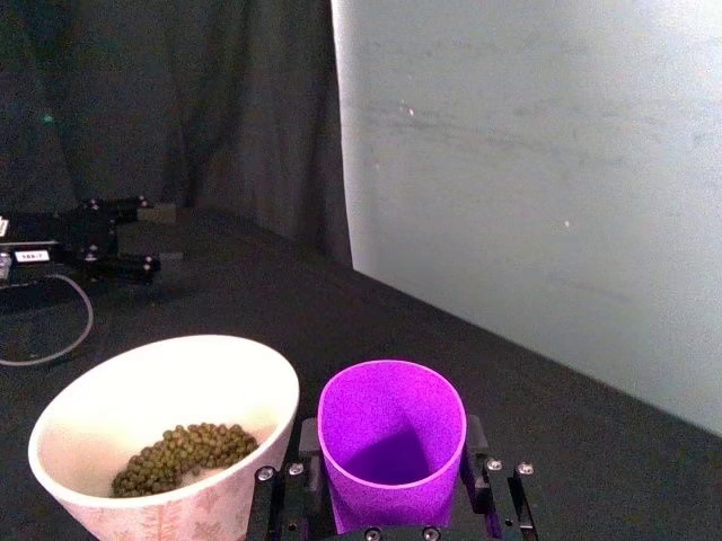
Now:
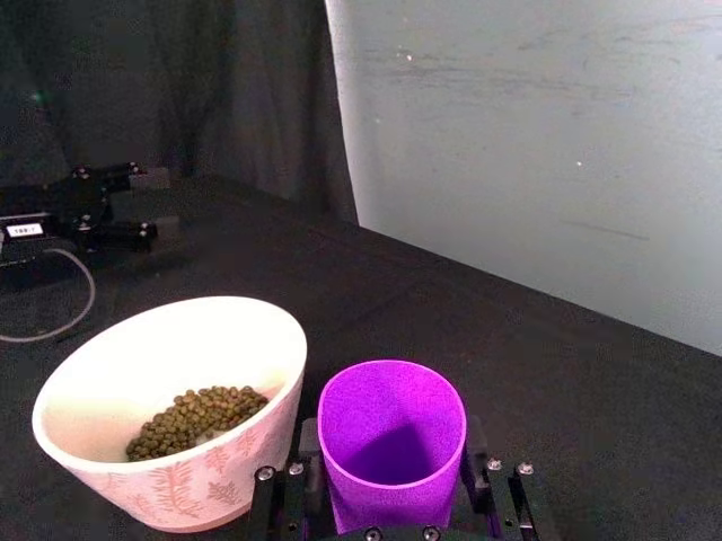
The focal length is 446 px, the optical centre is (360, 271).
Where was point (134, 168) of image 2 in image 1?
[143, 202]
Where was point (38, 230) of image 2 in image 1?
[45, 257]
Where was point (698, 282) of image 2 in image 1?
[678, 345]
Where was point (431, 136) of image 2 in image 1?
[428, 186]
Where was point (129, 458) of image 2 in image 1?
[114, 491]
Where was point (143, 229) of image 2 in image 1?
[147, 263]
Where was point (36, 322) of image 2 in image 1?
[30, 346]
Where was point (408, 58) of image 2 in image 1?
[410, 111]
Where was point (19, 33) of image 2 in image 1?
[44, 64]
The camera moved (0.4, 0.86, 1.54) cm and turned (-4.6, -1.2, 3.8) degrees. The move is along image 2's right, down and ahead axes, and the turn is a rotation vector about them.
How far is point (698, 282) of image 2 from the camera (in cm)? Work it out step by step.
Same point in image 1: (678, 345)
Lens distortion: small
Without the rotation = (678, 345) rotated by (4.6, 1.2, -3.8) degrees = (693, 288)
Parallax in y = 288 − 282 = 6 px, too small to triangulate
Depth by eye ≈ 57.1 cm
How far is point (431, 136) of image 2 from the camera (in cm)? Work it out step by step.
Same point in image 1: (428, 186)
Lens distortion: small
Without the rotation = (428, 186) rotated by (4.6, 1.2, -3.8) degrees = (432, 143)
Parallax in y = 143 − 136 = 7 px, too small to triangulate
Depth by eye ≈ 79.8 cm
